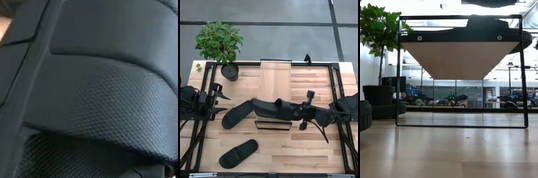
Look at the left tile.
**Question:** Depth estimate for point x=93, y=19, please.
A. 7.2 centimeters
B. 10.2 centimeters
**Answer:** B. 10.2 centimeters

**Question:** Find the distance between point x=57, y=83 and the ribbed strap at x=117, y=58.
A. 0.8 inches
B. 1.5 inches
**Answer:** A. 0.8 inches

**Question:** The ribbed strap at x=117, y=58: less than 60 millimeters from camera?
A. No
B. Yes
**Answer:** A. No

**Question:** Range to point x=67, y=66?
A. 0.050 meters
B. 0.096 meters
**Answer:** B. 0.096 meters

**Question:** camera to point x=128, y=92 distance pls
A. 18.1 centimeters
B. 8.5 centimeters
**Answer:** B. 8.5 centimeters

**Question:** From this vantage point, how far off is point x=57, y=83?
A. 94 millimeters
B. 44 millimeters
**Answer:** A. 94 millimeters

